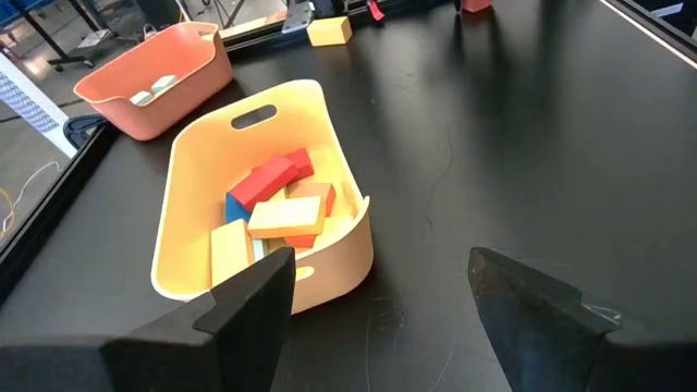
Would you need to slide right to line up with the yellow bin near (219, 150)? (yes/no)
no
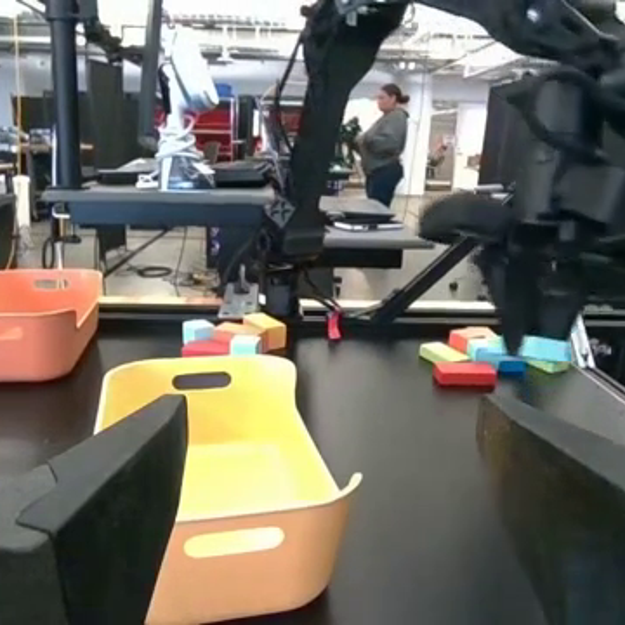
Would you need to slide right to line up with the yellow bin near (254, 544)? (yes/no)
no
